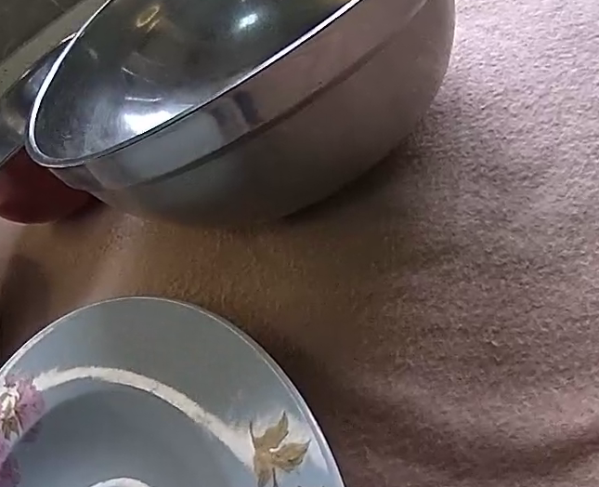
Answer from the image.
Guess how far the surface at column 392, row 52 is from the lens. Maybe 132 mm.
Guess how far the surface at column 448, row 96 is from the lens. Maybe 193 mm.
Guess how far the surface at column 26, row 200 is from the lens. Maybe 240 mm.
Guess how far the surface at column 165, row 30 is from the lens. Maybe 218 mm.
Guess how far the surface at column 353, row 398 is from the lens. Maybe 148 mm.
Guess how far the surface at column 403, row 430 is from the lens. Maybe 137 mm.
